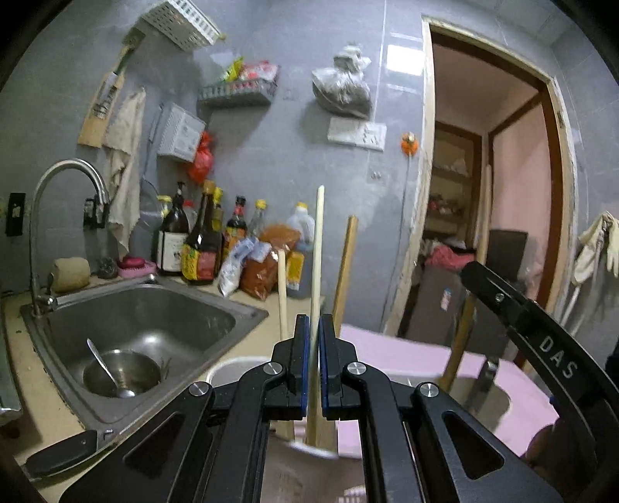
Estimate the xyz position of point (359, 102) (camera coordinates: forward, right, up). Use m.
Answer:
(0.567, 0.140, 0.459)

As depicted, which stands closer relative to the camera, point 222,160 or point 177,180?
point 177,180

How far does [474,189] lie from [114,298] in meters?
2.315

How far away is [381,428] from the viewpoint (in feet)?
0.163

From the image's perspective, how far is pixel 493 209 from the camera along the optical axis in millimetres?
1414

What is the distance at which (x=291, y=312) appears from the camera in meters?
0.533

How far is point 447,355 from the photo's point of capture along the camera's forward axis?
15.74 inches

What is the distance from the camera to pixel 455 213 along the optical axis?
5.724 ft

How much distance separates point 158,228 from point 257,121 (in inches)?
18.60

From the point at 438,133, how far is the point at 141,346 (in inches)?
94.97

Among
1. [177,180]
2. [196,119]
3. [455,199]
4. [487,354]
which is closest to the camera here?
[196,119]

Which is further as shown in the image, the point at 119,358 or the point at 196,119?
the point at 196,119

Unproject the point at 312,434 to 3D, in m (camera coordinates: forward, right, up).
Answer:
(0.091, 0.001, -0.082)

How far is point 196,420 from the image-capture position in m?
0.052

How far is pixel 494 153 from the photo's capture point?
4.489ft

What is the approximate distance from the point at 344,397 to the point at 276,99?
856 mm

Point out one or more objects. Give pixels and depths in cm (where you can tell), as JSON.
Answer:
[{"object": "blurred brown stick", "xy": [460, 341], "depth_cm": 12.6}, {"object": "beige bench", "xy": [35, 395]}, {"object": "steel sink", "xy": [248, 313], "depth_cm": 46.9}, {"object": "shorter pale stick", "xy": [282, 298]}, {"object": "white cylindrical holder", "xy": [228, 368], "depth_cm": 12.2}, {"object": "brown flat-sided stick", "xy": [345, 267], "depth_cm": 16.4}]

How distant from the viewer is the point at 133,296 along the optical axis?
0.453 metres
